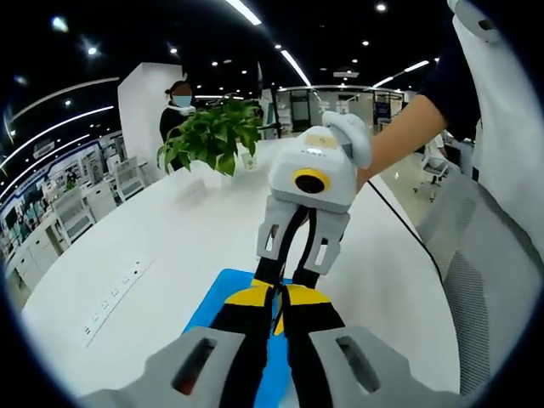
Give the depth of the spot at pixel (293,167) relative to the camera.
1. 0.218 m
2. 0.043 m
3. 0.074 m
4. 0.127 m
4
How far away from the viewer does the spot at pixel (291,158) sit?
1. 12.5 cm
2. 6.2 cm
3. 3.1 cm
1
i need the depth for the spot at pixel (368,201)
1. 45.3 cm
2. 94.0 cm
1
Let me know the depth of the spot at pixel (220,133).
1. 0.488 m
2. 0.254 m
1
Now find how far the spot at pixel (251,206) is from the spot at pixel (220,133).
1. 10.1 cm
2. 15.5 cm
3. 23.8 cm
3
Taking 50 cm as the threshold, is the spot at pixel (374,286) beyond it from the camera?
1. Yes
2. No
2
